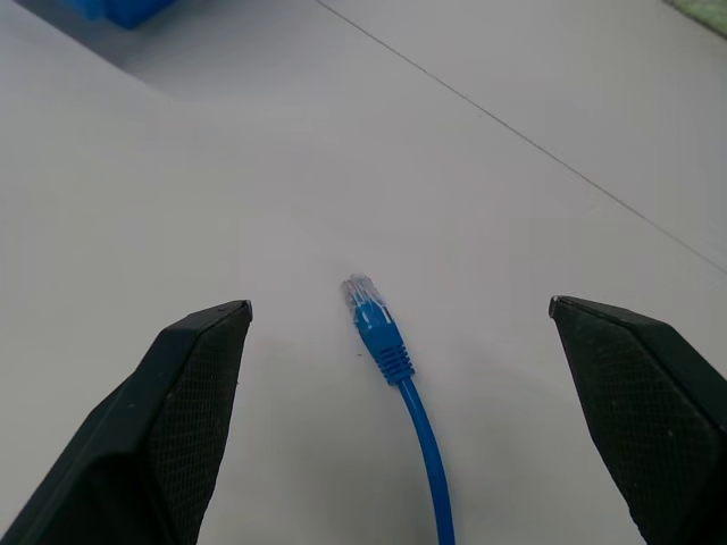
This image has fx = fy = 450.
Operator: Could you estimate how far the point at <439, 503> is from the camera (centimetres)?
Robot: Around 13.1 centimetres.
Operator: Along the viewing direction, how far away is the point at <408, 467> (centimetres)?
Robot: Around 14.2 centimetres.
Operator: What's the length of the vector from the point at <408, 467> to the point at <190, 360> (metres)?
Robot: Estimated: 0.098 metres.
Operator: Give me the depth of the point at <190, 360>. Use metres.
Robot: 0.068 metres.
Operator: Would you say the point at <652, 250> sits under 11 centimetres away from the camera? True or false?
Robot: false
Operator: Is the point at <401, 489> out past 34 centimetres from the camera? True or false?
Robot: false
